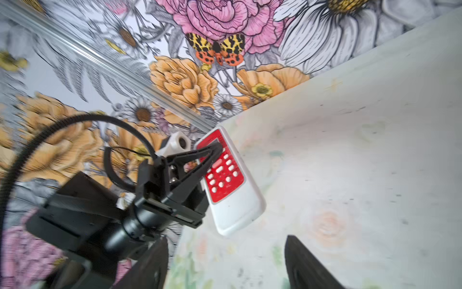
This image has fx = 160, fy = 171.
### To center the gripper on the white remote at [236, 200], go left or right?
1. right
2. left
1.

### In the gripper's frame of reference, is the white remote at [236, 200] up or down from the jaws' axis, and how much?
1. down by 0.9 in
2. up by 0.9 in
1.

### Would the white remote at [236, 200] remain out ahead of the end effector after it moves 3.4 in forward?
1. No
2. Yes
1.

